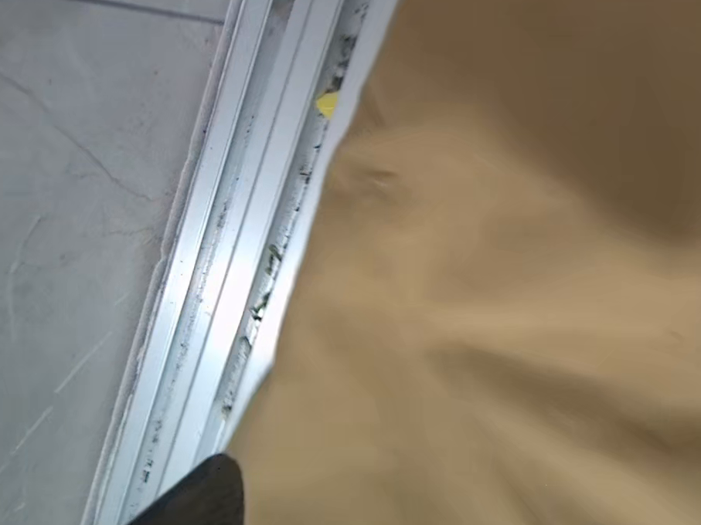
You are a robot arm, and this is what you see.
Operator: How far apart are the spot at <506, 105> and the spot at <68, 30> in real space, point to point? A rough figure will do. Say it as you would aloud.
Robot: twelve centimetres
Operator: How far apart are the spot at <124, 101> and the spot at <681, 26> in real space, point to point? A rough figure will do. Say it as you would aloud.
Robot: seventeen centimetres
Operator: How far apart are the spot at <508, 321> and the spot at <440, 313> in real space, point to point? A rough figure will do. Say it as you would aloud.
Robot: two centimetres
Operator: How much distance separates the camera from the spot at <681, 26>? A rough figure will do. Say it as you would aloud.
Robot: eleven centimetres
